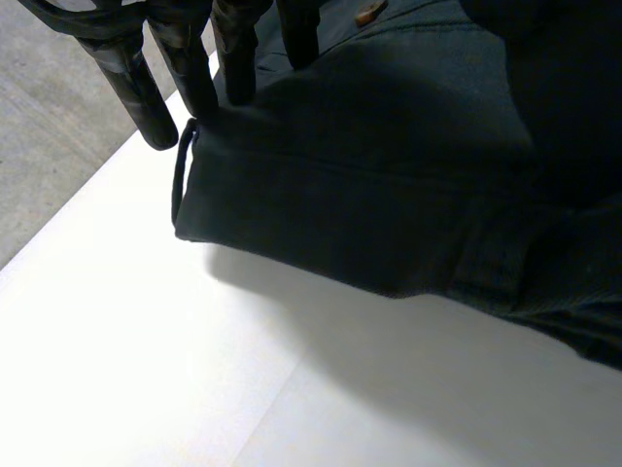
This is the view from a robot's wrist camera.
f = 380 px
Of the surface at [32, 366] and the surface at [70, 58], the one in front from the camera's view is the surface at [32, 366].
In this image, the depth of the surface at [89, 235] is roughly three hundred fifty-four millimetres.
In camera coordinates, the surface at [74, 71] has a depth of five hundred eighteen millimetres.
